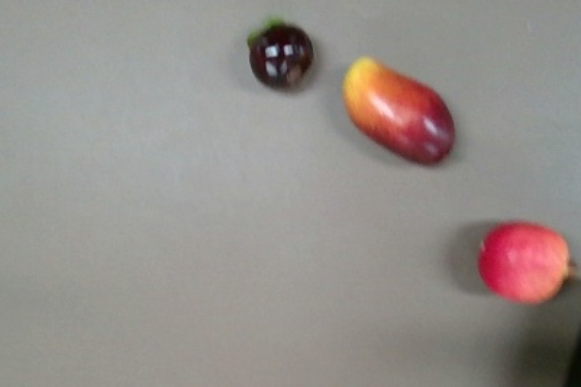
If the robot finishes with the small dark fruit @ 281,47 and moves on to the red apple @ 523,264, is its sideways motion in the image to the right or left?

right

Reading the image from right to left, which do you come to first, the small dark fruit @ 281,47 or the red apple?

the red apple

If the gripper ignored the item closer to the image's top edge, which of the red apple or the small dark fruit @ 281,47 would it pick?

the red apple

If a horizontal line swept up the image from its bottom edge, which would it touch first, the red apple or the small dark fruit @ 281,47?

the red apple

